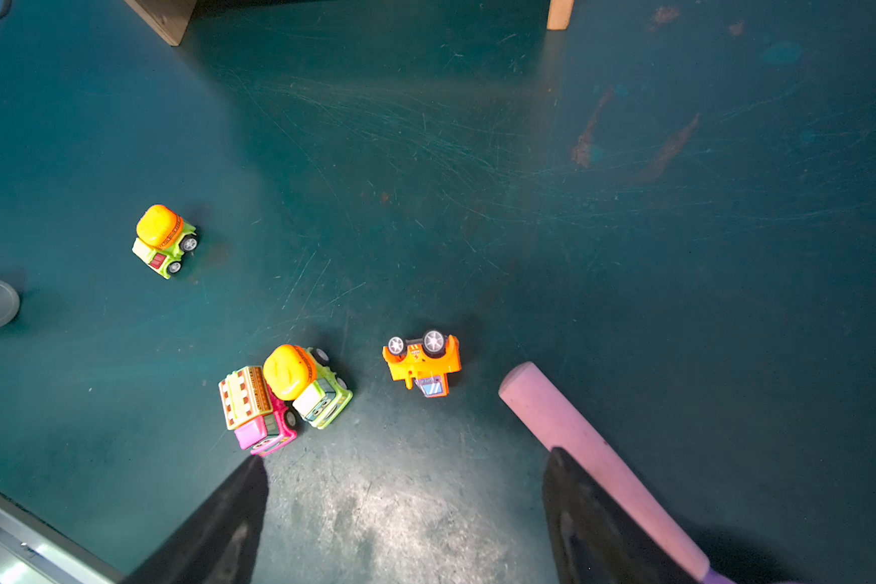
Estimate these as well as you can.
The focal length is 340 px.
Left/right offset of the orange car at (422, 361) with respect to the end effector?
right by 1.7 cm
From this vantage point, how far off is the pink handle at (536, 400)?
17.4 cm
gripper to the pink truck at (261, 419): go left or go right?
left
Right or left: which way to slide the gripper toward the pink handle at (536, 400)?
right
Tell me the along-axis distance from the gripper's tips to the orange car at (422, 361).
8.9 cm
Estimate the camera's range to the pink truck at (261, 419).
20.6 cm
